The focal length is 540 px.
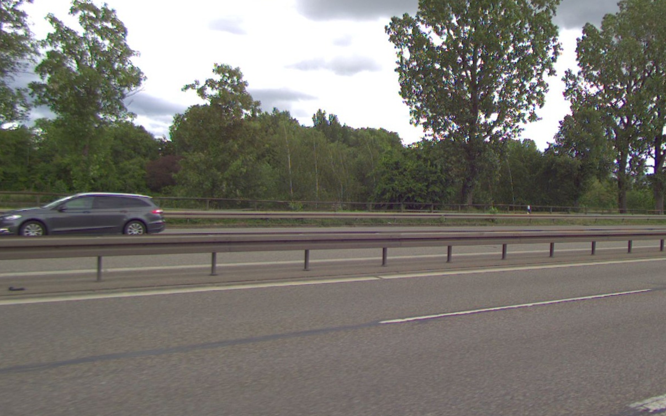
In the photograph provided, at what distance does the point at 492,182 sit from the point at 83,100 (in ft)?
122

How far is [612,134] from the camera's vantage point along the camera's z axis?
5711 cm

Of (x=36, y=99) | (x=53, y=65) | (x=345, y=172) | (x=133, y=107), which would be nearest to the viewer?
(x=36, y=99)

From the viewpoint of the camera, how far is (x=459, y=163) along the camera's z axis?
44542mm

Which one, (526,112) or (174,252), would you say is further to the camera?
(526,112)

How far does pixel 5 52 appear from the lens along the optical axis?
2843 centimetres

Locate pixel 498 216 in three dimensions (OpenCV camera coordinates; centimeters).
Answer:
(1137, 53, 3658)

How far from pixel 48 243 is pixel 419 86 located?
128 ft

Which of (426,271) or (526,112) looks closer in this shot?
(426,271)

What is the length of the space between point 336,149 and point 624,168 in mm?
33668

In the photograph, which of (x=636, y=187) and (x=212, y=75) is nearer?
(x=212, y=75)

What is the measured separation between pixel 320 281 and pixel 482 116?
136 ft

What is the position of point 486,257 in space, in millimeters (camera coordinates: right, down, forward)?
(3863, 1186, 13425)

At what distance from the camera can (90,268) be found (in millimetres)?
9922

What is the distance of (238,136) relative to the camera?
3438cm

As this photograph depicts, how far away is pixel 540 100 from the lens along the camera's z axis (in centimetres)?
4155

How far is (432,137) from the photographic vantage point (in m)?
43.6

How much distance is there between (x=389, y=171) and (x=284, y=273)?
33123 millimetres

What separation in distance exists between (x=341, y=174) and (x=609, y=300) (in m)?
34.9

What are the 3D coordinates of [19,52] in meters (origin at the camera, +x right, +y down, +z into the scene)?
(-15.69, -7.53, 28.21)

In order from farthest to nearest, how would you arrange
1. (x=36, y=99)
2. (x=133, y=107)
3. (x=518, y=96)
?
(x=518, y=96)
(x=133, y=107)
(x=36, y=99)

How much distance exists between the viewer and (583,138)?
50.8 meters

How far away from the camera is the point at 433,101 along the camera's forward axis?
41114mm
